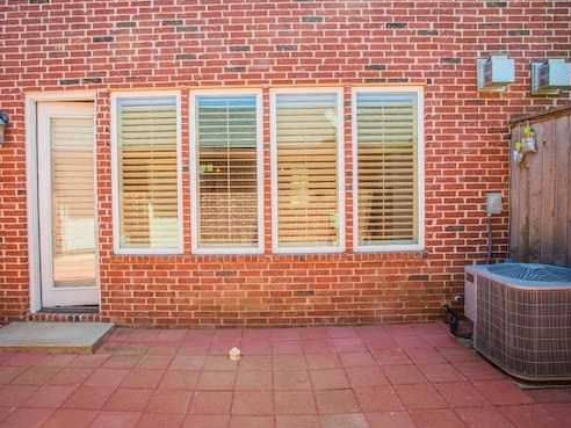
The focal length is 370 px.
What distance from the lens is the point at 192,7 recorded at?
423cm

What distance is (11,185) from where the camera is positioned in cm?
425

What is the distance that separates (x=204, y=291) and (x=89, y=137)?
8.19 feet

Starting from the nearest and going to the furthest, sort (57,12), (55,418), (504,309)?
(55,418) → (504,309) → (57,12)

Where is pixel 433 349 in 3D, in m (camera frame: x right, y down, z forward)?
(1.47, 1.36, 3.90)

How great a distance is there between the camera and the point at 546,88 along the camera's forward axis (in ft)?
14.6

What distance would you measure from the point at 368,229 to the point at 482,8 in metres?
2.90

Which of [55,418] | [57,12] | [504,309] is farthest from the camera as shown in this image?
[57,12]

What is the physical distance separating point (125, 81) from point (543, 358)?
4946 millimetres

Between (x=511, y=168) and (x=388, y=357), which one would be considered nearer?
(x=388, y=357)

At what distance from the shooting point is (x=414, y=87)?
14.9ft

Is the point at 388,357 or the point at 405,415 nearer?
the point at 405,415

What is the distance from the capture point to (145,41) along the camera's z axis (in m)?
4.22

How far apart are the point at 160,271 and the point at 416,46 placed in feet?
13.1

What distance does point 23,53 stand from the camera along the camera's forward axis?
418 cm

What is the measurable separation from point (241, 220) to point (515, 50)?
3.81 m

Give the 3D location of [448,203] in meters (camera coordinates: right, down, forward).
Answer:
(1.91, -0.13, 4.56)

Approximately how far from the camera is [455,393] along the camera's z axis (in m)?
3.12

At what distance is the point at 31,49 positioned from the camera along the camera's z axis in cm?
418

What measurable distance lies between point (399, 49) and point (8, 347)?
5.37 metres

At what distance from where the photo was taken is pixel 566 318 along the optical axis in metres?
3.26

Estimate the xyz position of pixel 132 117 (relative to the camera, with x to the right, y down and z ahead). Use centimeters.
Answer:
(-185, -117, 439)
